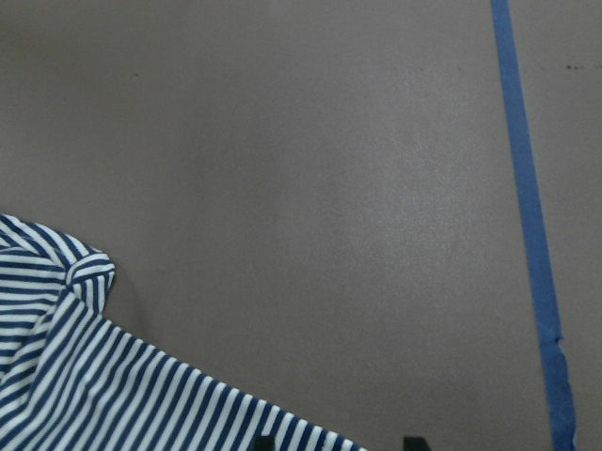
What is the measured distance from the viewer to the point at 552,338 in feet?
0.599

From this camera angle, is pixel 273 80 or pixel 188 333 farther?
pixel 273 80

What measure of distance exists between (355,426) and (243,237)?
0.322ft

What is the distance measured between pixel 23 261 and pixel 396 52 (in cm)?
22.7

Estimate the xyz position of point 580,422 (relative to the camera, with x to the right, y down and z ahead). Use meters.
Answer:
(0.109, 0.078, 0.169)

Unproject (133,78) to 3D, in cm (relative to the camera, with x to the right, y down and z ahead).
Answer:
(-10.2, -8.8, 26.1)

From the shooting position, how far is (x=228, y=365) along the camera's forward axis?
0.189 meters

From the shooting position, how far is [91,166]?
238mm

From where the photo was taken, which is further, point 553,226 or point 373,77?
point 373,77

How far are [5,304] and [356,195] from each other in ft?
0.574

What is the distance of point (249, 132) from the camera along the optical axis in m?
0.239

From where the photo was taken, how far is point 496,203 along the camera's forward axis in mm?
210

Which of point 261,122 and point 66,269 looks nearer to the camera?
point 66,269

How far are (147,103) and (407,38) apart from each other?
157 mm

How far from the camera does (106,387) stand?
18.9 centimetres

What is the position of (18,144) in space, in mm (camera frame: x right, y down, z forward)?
(-163, -46, 249)

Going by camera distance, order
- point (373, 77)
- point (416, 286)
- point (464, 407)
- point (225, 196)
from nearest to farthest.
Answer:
point (464, 407), point (416, 286), point (225, 196), point (373, 77)

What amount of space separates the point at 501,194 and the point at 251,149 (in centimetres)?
12.9

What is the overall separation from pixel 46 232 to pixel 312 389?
150mm

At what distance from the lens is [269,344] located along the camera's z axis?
0.628 feet

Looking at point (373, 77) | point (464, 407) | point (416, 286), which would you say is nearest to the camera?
point (464, 407)

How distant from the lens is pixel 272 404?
18.0cm

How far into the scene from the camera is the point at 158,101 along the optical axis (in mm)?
253
